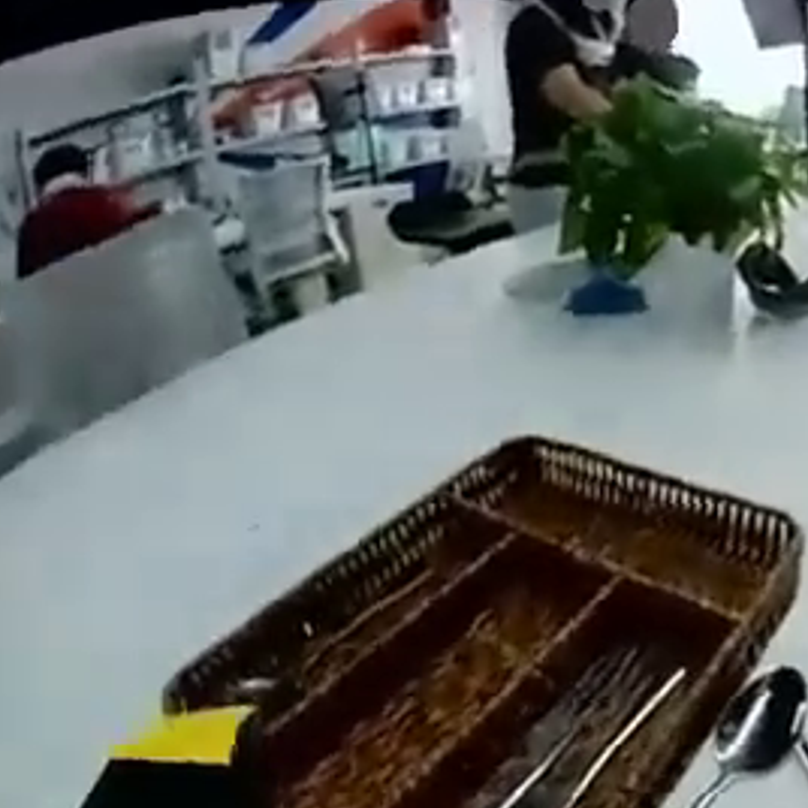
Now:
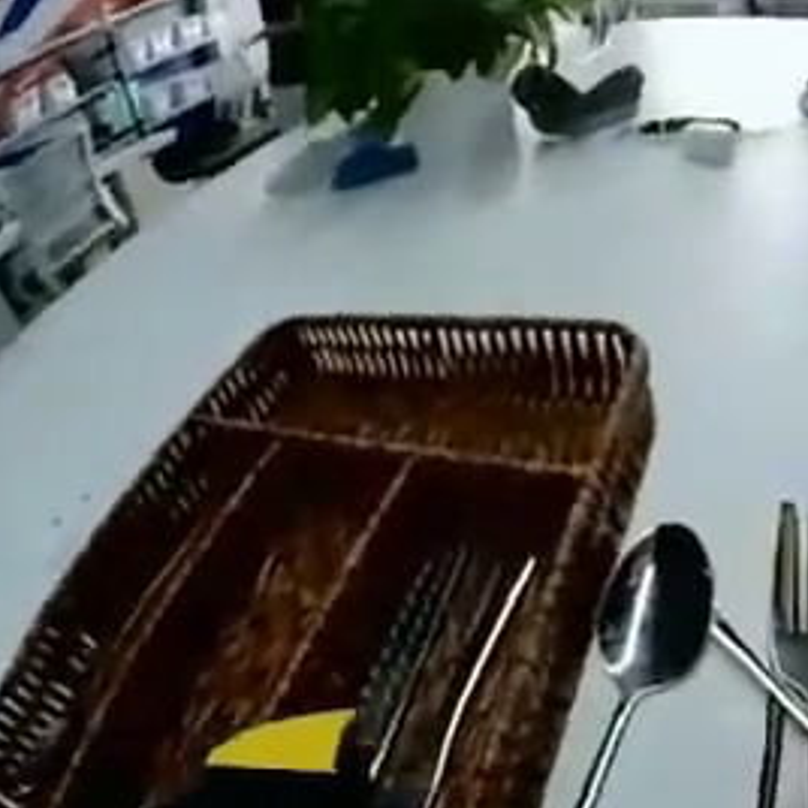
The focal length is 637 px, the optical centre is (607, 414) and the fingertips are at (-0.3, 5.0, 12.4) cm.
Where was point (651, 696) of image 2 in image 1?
[742, 779]
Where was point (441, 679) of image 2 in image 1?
[598, 732]
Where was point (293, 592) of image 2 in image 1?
[496, 643]
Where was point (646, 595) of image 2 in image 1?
[757, 713]
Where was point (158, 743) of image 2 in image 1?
[356, 719]
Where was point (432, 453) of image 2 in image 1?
[631, 576]
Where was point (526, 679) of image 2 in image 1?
[661, 745]
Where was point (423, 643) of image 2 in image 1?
[590, 706]
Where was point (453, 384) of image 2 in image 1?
[651, 523]
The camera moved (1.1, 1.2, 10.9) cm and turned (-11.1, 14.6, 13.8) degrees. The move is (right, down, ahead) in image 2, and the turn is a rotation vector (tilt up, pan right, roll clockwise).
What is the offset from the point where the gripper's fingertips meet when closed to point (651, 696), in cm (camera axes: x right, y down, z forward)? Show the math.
In image 1: (742, 779)
Lens distortion: too large to triangulate
Estimated depth ≈ 22.1 cm
Right of the camera ≈ 1.6 cm
Down from the camera ≈ 10.5 cm
Offset = (right, down, depth) - fingertips = (1.6, 10.5, 22.1) - (-0.3, 5.0, 12.4) = (1.9, 5.5, 9.7) cm
If I closed now, would that point be between the fingertips? no
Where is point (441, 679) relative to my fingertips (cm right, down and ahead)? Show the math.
In image 1: (598, 732)
Lens distortion: too large to triangulate
Estimated depth ≈ 22.8 cm
Right of the camera ≈ -6.5 cm
Down from the camera ≈ 10.4 cm
Offset = (right, down, depth) - fingertips = (-6.5, 10.4, 22.8) - (-0.3, 5.0, 12.4) = (-6.2, 5.4, 10.4) cm
If I closed now, would that point be between the fingertips? no
